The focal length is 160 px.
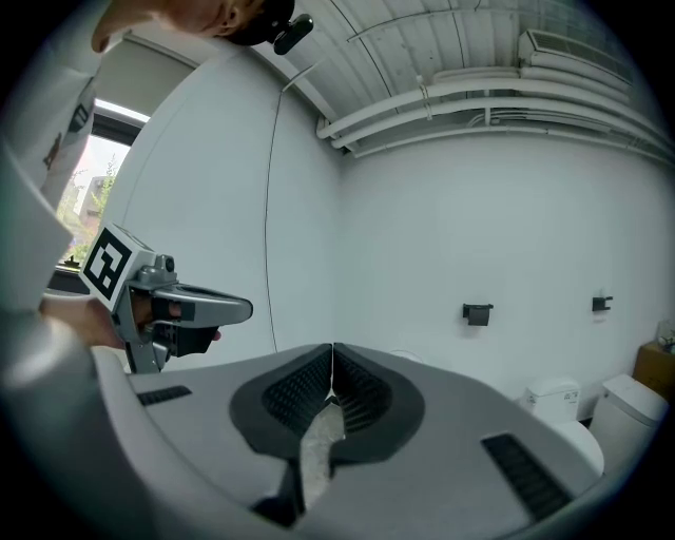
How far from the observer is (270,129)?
0.844 m

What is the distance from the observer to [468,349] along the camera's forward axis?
32.30 inches

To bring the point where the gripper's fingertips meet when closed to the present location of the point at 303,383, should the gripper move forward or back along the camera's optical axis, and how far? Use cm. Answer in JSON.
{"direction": "back", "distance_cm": 3.2}

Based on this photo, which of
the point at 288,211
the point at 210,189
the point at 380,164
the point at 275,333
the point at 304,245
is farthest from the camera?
the point at 380,164

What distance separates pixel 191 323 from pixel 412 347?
1.284 meters

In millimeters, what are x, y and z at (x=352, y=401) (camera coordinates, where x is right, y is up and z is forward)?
(10, -84, 81)

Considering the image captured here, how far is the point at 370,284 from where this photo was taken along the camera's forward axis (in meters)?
1.300

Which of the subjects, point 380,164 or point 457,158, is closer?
point 457,158

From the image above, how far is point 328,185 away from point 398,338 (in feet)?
4.708

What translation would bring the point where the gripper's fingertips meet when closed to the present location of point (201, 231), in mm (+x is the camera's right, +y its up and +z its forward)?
(-590, 207, 472)

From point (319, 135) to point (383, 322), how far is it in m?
1.731

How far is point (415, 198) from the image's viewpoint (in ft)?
3.843

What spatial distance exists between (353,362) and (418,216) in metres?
1.312

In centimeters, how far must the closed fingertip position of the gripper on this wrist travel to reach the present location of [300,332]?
106.1

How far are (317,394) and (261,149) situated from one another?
117.6cm

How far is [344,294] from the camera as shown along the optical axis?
142.4cm

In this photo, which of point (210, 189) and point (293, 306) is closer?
point (210, 189)

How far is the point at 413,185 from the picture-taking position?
1.185 m

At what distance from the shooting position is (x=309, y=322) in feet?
3.734

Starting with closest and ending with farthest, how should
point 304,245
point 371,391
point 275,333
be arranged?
point 371,391, point 275,333, point 304,245

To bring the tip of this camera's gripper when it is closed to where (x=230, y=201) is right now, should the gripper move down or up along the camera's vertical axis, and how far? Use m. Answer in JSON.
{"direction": "up", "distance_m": 0.376}

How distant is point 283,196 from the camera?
3.164ft

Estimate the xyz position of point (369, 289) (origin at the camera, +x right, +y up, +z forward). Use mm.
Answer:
(278, -194, 1298)

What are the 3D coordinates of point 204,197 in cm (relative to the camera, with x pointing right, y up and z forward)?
(-60.6, 31.5, 57.5)

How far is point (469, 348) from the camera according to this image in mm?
817

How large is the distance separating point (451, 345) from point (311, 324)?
1.022 metres

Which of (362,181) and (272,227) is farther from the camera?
(362,181)
